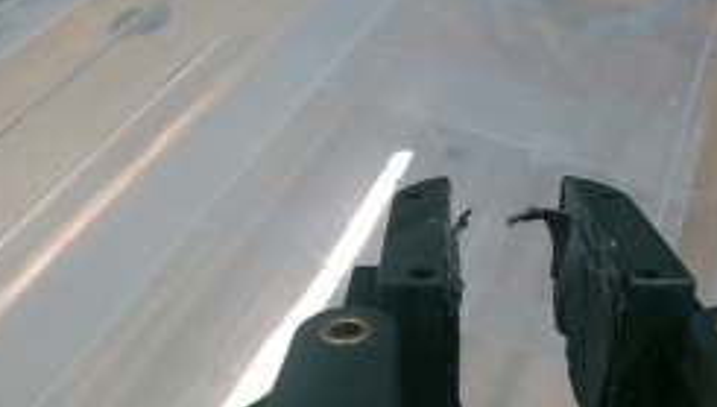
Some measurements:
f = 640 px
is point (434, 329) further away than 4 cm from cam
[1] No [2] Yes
[2]
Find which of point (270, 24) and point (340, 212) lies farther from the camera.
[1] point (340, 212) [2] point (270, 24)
[2]
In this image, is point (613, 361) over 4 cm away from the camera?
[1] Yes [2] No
[1]
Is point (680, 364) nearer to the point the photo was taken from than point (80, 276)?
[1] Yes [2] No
[1]
